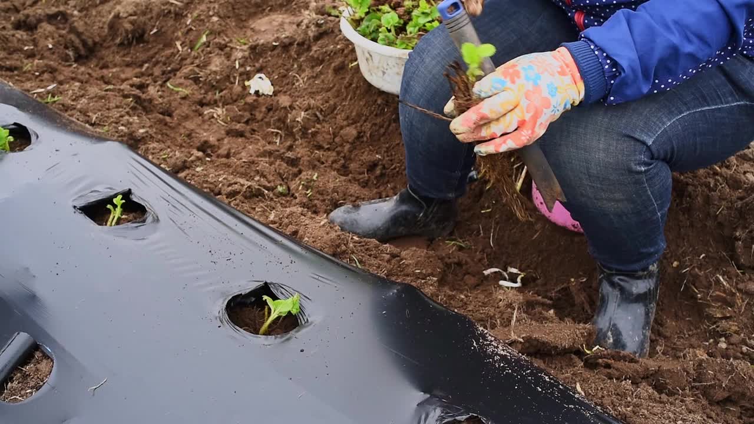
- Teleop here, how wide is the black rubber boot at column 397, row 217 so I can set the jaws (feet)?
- 0.3ft
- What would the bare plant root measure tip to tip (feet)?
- 1.1ft
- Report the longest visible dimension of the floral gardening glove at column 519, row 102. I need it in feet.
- 0.8ft
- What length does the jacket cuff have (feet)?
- 0.4ft
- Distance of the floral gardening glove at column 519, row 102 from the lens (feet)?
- 5.6ft
